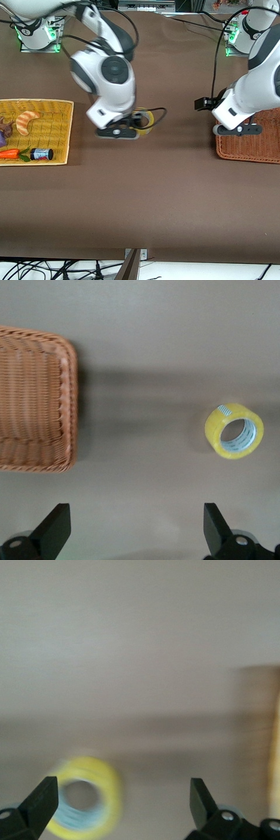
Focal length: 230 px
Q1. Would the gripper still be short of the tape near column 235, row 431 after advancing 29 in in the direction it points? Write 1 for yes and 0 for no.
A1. 0

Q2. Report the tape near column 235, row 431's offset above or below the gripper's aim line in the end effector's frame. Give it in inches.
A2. Up 0.5 in.

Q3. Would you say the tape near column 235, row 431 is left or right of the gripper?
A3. Right.

